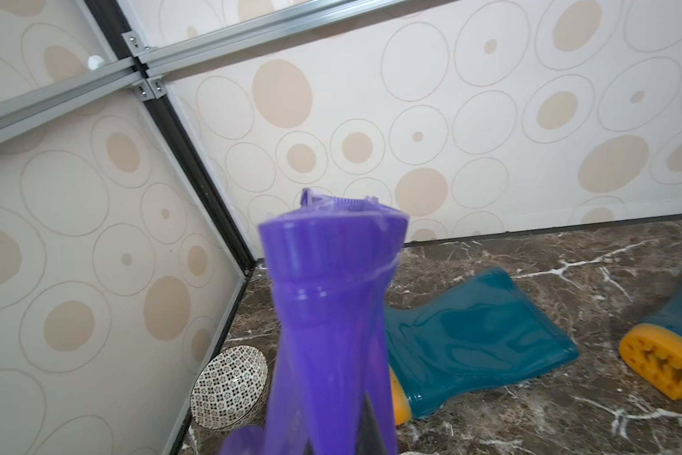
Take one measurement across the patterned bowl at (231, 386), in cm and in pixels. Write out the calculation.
Actual span ≈ 11.0 cm
Opposite edges: (229, 348), (229, 428)
Apparent span = 428 - 348 = 80 px
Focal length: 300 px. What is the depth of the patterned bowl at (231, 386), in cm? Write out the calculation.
Depth = focal length * actual span / apparent span = 300 * 11.0 / 80 = 41.2 cm
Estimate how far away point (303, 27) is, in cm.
42.0
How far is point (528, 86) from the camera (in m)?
0.470
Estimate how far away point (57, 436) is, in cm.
34.9
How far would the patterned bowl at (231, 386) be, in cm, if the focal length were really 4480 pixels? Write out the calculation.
Depth = focal length * actual span / apparent span = 4480 * 11.0 / 80 = 616.0 cm
